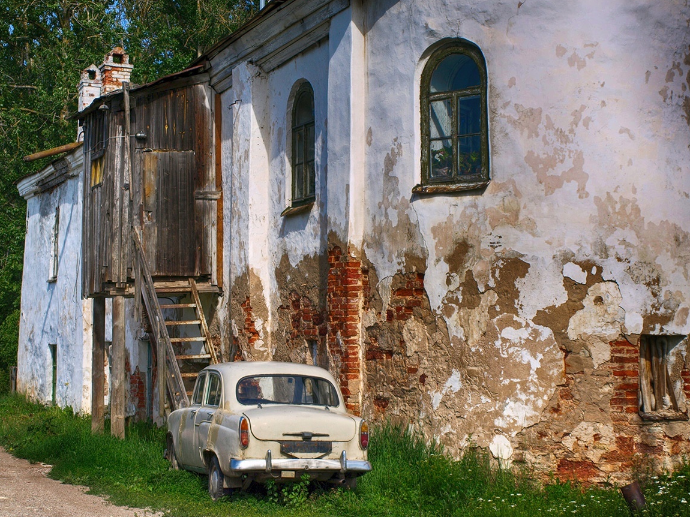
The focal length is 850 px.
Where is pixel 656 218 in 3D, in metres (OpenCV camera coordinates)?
(3.49, -0.45, 9.55)

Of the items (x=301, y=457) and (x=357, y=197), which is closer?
(x=301, y=457)

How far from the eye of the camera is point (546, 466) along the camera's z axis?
943cm

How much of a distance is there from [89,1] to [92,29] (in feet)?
3.19

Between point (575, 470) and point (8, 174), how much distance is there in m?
25.7

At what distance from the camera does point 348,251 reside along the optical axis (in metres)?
11.0

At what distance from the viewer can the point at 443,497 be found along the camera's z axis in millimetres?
8867

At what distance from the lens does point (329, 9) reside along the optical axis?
11664mm

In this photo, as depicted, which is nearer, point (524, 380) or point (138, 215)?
point (524, 380)

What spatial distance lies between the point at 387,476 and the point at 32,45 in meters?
27.4

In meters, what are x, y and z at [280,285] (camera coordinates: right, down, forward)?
(-1.00, 0.41, 13.16)

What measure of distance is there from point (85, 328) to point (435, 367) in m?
11.4

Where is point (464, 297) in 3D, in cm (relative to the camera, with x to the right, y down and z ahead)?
(141, 46, 1006)

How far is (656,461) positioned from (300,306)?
5392mm

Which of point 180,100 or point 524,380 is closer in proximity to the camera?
point 524,380

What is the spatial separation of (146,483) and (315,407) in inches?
97.0

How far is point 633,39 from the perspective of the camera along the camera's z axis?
31.6 ft

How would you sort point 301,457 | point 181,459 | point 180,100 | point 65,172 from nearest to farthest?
1. point 301,457
2. point 181,459
3. point 180,100
4. point 65,172

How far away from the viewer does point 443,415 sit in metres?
10.1

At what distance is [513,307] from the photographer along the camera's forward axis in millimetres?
9745

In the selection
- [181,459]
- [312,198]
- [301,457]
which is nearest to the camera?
[301,457]

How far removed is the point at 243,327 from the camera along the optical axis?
536 inches

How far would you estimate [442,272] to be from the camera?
10237 millimetres
